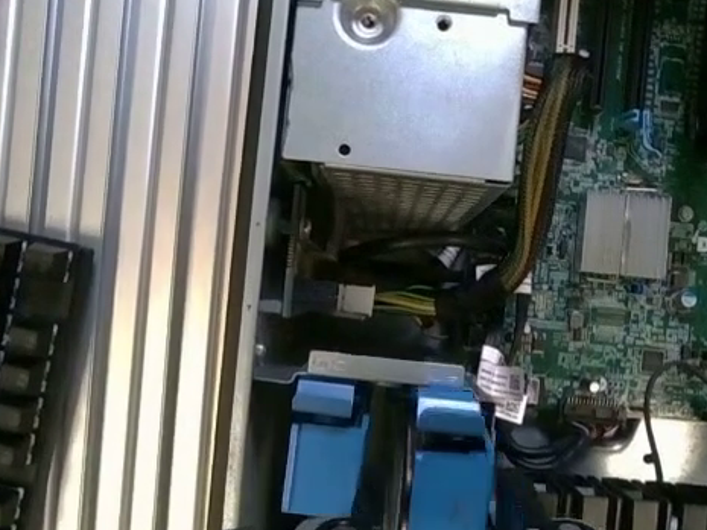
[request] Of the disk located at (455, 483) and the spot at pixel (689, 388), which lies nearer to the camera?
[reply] disk located at (455, 483)
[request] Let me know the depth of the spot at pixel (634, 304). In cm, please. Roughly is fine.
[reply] 30
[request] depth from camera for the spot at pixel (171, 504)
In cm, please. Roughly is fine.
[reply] 33
